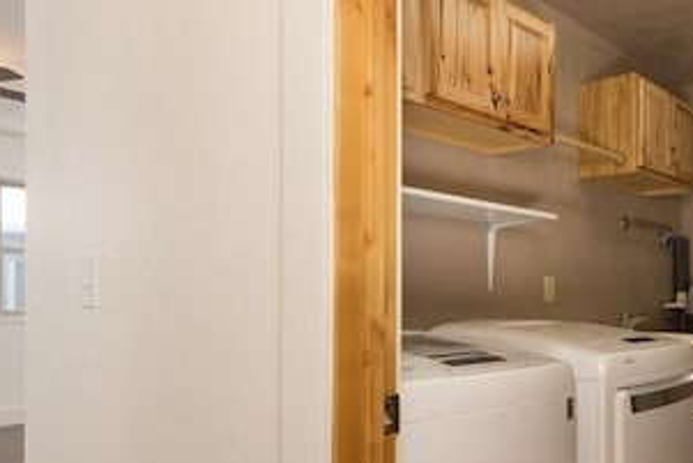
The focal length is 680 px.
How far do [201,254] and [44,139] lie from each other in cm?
75

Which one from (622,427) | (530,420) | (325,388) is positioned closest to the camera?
(325,388)

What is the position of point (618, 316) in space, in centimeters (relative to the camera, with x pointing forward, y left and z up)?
(358, -152, -47)

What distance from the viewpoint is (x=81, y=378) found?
160 centimetres

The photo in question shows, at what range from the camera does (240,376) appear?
115 centimetres

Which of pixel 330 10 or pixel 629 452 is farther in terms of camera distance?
pixel 629 452

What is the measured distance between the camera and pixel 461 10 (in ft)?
7.94

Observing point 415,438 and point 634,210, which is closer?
point 415,438

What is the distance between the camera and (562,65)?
3.42 metres

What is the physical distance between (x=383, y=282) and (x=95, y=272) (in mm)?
769

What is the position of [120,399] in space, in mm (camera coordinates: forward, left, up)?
(1457, 444, -348)

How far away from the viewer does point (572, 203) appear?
11.1 feet

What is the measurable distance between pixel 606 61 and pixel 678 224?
4.09 feet

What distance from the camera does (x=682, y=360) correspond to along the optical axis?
200 cm

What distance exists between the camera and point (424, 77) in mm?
2266

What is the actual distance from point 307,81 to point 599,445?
1251 millimetres

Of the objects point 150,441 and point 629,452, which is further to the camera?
point 629,452

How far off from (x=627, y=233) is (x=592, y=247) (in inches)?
16.3

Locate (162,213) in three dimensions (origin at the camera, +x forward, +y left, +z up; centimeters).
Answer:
(137, 33, 3)

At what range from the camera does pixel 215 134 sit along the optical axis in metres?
1.25

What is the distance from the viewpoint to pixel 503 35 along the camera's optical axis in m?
2.55

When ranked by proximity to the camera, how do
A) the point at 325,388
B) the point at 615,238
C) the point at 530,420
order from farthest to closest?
1. the point at 615,238
2. the point at 530,420
3. the point at 325,388

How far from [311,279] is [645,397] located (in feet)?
4.10
